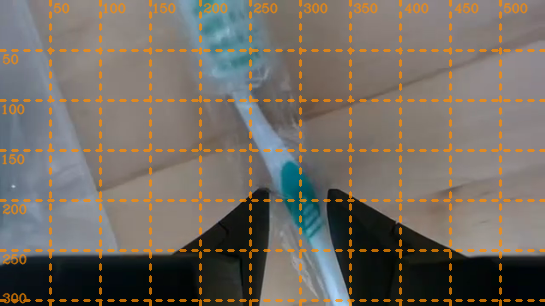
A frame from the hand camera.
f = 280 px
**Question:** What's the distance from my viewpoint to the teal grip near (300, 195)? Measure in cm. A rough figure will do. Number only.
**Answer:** 12

